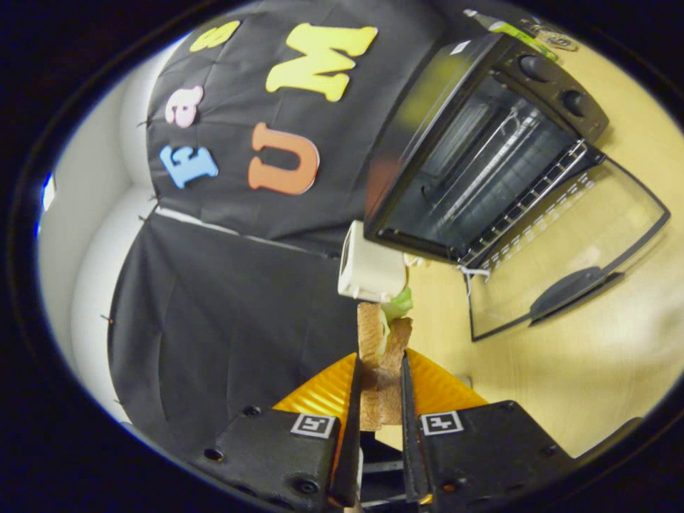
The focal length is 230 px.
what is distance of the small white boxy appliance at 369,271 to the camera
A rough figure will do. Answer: 20 inches
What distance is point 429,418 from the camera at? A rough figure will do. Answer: 2 inches
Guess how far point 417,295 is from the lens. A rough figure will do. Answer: 20 inches
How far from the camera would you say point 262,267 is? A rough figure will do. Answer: 39 inches
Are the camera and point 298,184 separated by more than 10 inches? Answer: yes
